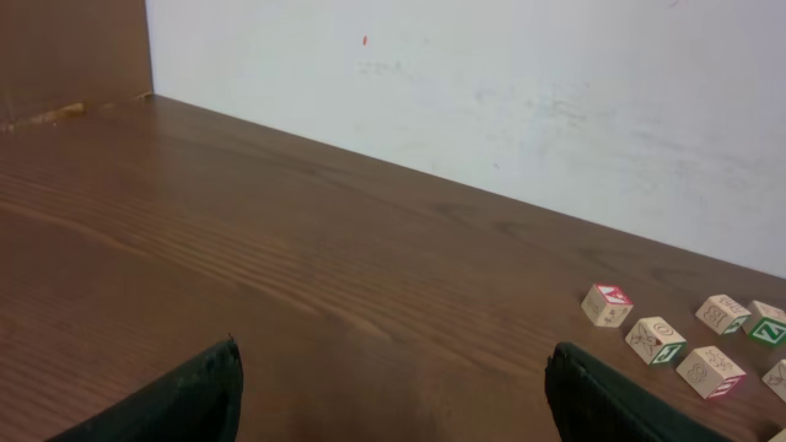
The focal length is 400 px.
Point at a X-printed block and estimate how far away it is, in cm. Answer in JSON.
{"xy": [607, 306], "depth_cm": 38.3}
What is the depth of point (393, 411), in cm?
27.0
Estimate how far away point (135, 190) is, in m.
0.424
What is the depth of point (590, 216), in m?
0.592
